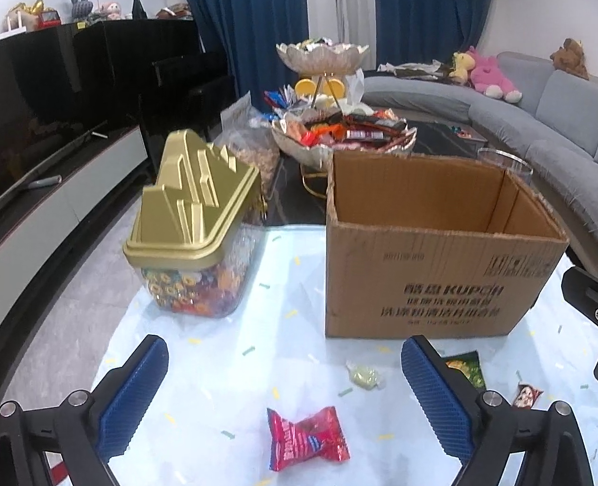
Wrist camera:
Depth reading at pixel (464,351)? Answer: 268 mm
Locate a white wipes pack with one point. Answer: I can't find the white wipes pack in this picture.
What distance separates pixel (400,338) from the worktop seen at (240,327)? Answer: 176 mm
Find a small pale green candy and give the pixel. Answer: (365,377)
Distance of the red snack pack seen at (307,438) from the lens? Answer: 188 mm
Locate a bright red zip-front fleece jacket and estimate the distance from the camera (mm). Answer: I can't see the bright red zip-front fleece jacket here.
